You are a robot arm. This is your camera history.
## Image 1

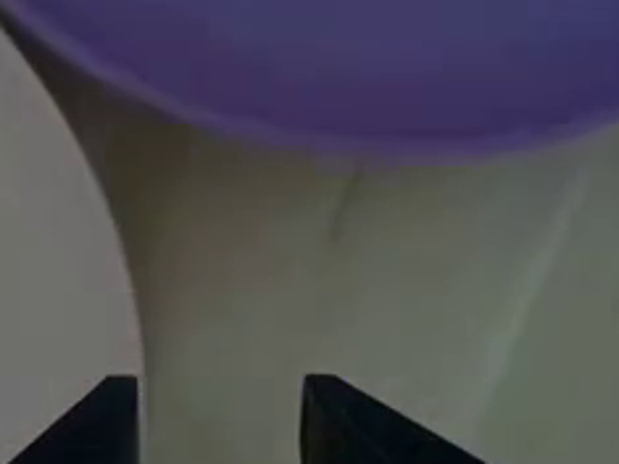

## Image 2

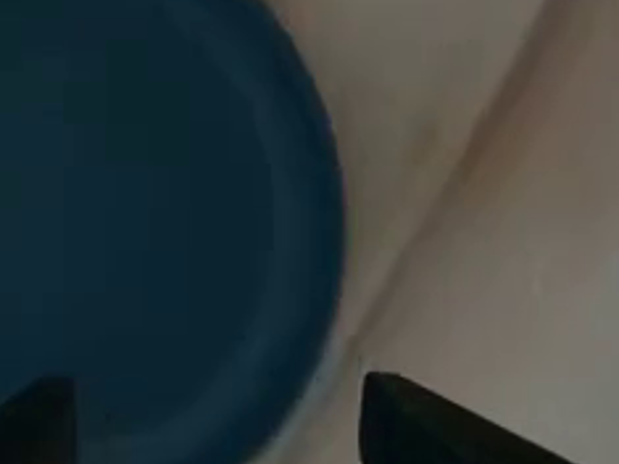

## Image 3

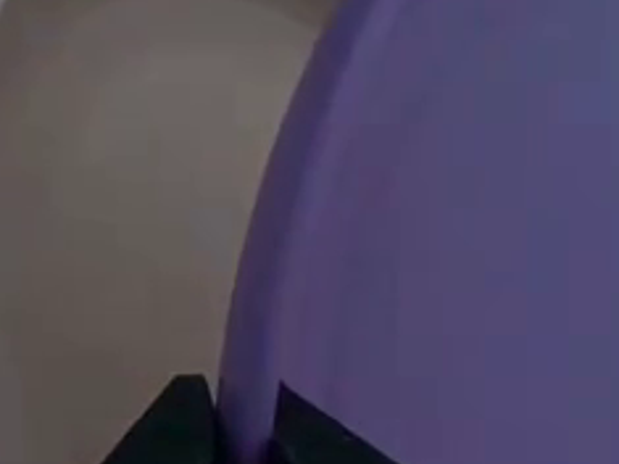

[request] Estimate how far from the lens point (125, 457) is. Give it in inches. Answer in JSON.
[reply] {"estimate_in": 3.0}
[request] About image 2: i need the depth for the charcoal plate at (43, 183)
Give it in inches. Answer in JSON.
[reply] {"estimate_in": 10.1}
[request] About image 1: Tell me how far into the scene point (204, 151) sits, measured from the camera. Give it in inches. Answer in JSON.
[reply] {"estimate_in": 6.9}
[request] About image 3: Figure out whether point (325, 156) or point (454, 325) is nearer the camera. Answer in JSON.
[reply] {"estimate": "point (325, 156)"}
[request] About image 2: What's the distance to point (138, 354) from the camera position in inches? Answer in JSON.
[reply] {"estimate_in": 10.3}
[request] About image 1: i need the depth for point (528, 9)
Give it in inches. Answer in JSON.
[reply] {"estimate_in": 6.7}
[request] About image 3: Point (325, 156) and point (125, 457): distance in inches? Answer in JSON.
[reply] {"estimate_in": 1.4}
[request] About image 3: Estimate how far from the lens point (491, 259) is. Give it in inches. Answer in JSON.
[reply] {"estimate_in": 5.3}
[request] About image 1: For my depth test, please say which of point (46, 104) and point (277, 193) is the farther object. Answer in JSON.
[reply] {"estimate": "point (277, 193)"}
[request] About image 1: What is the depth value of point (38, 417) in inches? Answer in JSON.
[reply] {"estimate_in": 7.0}
